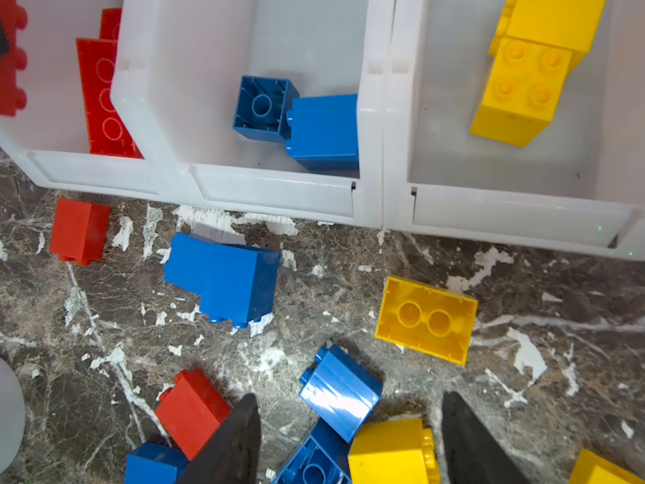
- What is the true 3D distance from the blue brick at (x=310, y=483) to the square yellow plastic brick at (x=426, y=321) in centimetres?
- 10.7 cm
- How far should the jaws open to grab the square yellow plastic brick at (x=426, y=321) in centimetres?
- 3.2 cm
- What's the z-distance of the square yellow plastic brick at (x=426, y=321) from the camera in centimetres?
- 17.2 cm
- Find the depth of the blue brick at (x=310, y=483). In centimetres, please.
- 18.0 cm
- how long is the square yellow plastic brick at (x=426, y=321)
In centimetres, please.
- 4.7 cm
